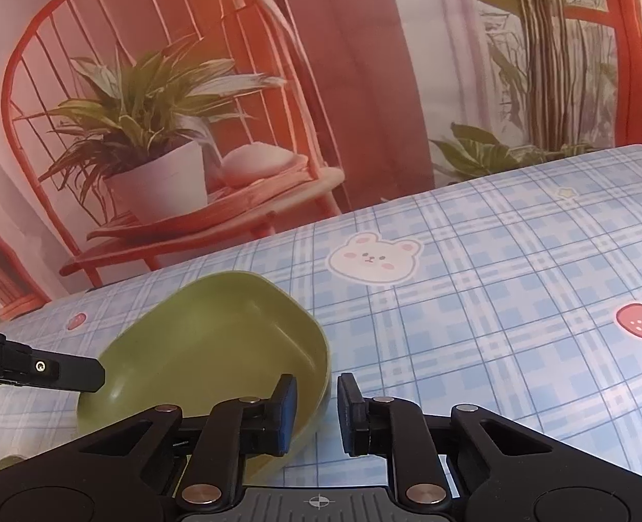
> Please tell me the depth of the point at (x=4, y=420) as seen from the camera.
Looks like 240 mm.
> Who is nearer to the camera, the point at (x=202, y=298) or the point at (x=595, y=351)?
The point at (x=595, y=351) is in front.
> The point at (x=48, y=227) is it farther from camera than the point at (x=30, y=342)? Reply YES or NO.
YES
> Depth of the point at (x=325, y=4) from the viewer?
Approximately 330 mm.
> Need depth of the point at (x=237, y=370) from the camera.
Roughly 191 mm from the viewpoint.
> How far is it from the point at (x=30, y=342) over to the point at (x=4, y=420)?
~106 mm
